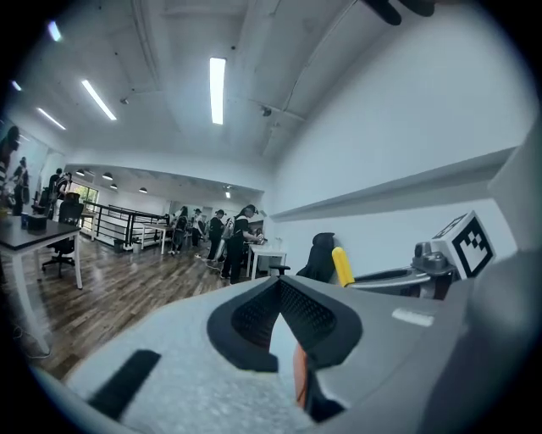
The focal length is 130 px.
<question>Find the depth of the spot at (312, 103). Answer in a sentence.</question>
<answer>The camera sees the spot at (312, 103) at a depth of 1.63m.</answer>
<question>Now determine: the spot at (343, 186) or the spot at (182, 272), which is farther from the camera? Answer in a sentence.</question>
<answer>Between the spot at (343, 186) and the spot at (182, 272), the greater distance from the camera belongs to the spot at (182, 272).</answer>
<question>Estimate how far from the lens the spot at (262, 153) is. Answer in a sentence.</question>
<answer>In camera coordinates, the spot at (262, 153) has a depth of 3.25m.</answer>
<question>What is the distance between the camera and the spot at (179, 119)? Answer in a sentence.</question>
<answer>The distance between the lens and the spot at (179, 119) is 2.19m.</answer>
<question>distance camera the spot at (215, 276)
Answer in a sentence.</question>
<answer>The z-distance from the camera to the spot at (215, 276) is 2.33m.</answer>
<question>Estimate depth: the spot at (163, 286). Tell me briefly.</question>
<answer>The depth of the spot at (163, 286) is 1.44m.</answer>
<question>How far apart, point to point, are the spot at (182, 272) and the spot at (312, 103)? Answer in a sentence.</question>
<answer>distance from the spot at (182, 272) to the spot at (312, 103) is roughly 3.84m</answer>
